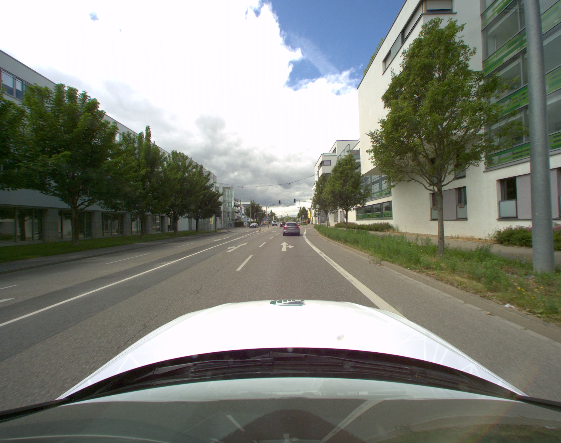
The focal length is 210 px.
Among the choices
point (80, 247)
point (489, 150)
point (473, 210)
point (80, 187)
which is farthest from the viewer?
point (80, 187)

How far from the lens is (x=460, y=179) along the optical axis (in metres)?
14.6

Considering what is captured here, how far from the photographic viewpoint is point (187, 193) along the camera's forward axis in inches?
1181

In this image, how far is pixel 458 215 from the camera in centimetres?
1497

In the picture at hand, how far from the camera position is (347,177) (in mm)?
18150

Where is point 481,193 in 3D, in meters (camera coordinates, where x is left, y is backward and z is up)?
(-12.29, -13.12, 1.62)

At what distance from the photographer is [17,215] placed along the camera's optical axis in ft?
58.3

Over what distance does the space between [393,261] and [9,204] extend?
27.7 m

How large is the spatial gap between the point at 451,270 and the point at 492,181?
11241 millimetres

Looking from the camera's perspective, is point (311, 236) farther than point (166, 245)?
Yes

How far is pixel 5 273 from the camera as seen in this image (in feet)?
27.7

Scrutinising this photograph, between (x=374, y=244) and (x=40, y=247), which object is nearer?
(x=374, y=244)

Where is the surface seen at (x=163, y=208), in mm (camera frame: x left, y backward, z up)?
(13714, -23839, 1316)

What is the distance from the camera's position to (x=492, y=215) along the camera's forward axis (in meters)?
12.5

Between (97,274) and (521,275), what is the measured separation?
1220cm

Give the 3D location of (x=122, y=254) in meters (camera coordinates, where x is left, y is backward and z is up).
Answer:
(10.03, -12.97, -2.06)

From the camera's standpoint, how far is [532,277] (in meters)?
4.34

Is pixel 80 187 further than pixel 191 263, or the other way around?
pixel 80 187

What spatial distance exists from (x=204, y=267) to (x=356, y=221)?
32018 millimetres

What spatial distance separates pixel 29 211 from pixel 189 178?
16.5 m

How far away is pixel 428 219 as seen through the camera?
1794cm

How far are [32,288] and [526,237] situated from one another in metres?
18.0

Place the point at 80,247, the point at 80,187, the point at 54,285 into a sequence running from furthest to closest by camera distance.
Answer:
the point at 80,187, the point at 80,247, the point at 54,285
